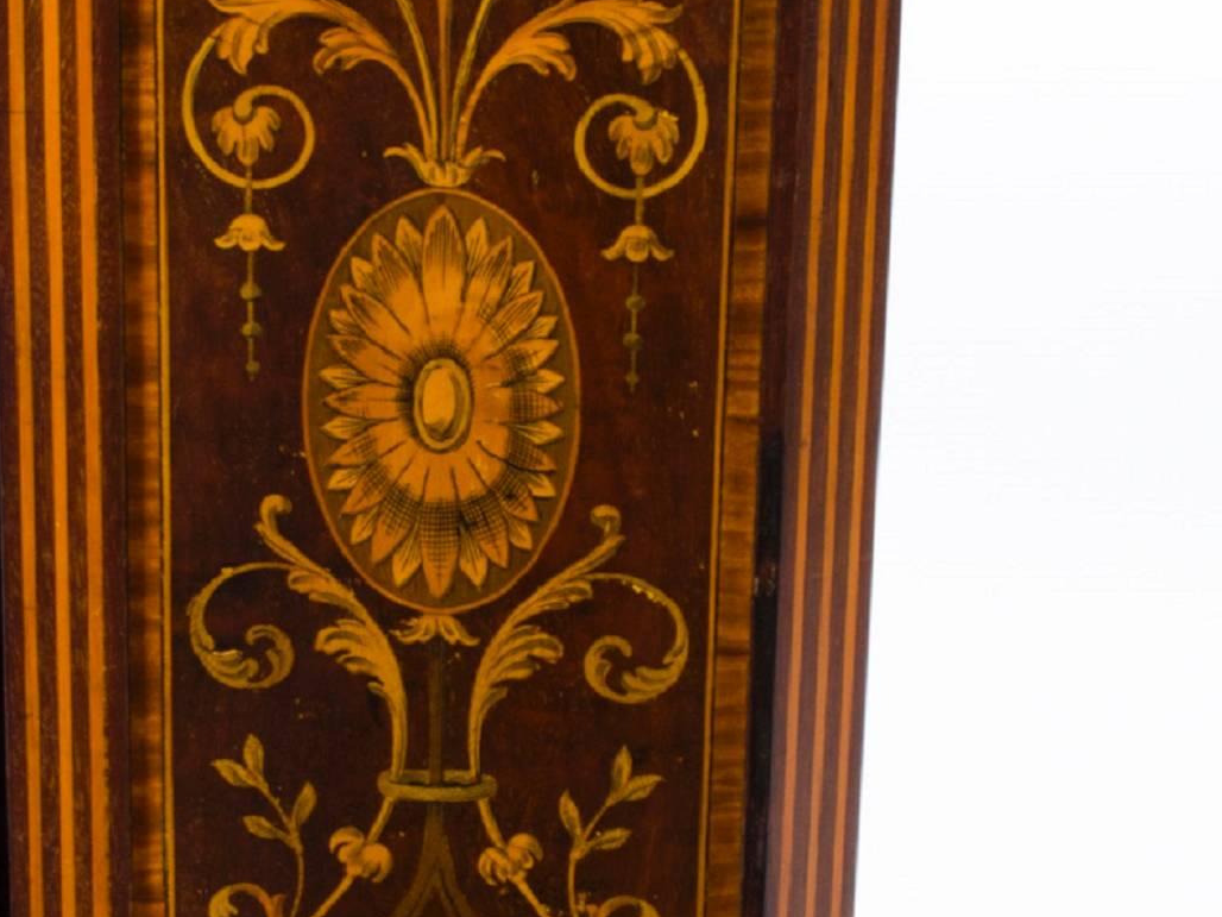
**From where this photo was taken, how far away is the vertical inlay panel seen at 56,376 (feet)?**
4.7

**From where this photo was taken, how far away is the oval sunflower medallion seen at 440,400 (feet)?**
4.7

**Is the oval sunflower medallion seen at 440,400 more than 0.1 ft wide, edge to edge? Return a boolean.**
true

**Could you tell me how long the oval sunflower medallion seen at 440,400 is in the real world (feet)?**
0.3

